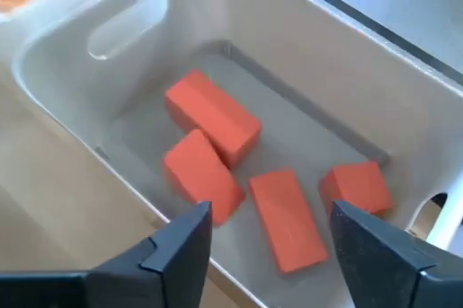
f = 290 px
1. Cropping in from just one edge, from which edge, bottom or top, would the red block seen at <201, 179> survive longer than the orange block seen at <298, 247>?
bottom
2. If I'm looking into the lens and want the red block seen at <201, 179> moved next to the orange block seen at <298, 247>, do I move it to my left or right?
left
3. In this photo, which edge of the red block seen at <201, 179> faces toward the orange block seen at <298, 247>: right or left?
right
